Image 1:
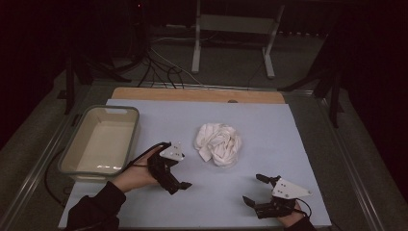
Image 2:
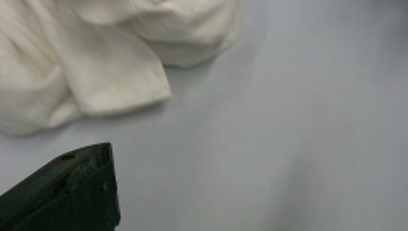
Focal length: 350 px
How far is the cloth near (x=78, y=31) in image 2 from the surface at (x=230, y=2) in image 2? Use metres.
0.085

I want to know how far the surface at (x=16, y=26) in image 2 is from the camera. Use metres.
0.213

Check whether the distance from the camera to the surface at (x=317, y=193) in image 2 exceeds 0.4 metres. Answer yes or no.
No

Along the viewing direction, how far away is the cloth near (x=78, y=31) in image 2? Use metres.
0.204

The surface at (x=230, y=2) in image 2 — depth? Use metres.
0.205

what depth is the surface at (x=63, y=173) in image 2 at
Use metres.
0.078

